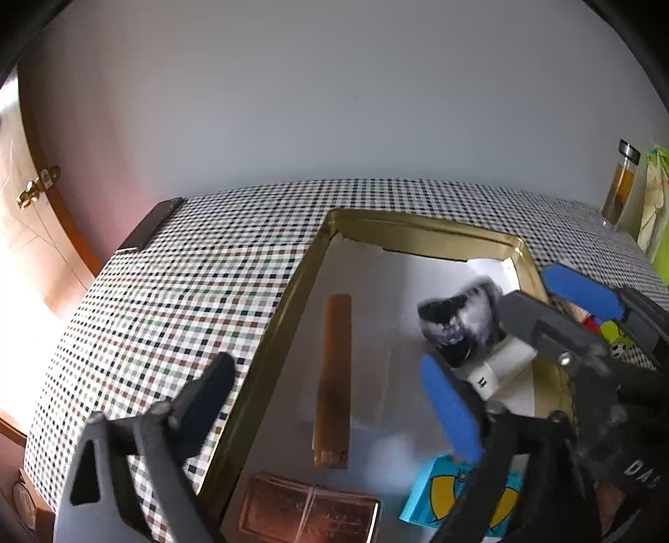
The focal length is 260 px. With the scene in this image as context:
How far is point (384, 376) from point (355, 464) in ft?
0.207

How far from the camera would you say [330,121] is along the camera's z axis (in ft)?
1.127

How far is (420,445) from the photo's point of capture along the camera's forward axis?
0.127m

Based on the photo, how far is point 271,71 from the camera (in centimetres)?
28.2

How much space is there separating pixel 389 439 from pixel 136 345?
0.241 meters

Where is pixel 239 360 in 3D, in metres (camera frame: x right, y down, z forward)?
(-0.068, 0.059, 0.186)

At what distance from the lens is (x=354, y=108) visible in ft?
1.060

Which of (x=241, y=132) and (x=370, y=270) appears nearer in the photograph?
(x=370, y=270)

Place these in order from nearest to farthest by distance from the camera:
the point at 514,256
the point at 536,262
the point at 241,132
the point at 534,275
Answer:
the point at 534,275
the point at 514,256
the point at 536,262
the point at 241,132

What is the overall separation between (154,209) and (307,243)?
0.355 meters

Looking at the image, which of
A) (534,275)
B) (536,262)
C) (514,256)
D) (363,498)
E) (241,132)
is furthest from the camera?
(241,132)

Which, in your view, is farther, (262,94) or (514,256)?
(262,94)

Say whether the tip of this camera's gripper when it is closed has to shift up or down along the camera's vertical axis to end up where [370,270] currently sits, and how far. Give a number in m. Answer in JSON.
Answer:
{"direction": "up", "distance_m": 0.047}

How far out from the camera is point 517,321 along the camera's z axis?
0.078 meters

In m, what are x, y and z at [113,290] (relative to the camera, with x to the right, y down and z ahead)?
(-0.294, 0.008, 0.261)

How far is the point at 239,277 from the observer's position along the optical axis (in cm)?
25.3

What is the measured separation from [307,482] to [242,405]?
6.1cm

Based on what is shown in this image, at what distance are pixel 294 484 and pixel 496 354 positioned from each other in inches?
5.31

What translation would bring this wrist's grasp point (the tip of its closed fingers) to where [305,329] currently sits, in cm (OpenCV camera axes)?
(-1.6, -0.2, 5.7)

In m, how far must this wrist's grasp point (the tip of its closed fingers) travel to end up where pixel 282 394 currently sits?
0.053

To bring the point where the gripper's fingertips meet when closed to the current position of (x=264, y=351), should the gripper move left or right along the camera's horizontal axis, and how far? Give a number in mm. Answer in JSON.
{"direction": "left", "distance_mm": 36}

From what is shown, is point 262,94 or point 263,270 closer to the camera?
point 263,270

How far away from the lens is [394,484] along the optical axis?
111 mm

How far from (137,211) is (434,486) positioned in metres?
0.702

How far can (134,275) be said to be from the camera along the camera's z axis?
0.278m

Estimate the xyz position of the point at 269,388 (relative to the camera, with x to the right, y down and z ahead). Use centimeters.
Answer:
(-3.6, 6.6, 15.0)

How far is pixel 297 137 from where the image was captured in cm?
36.6
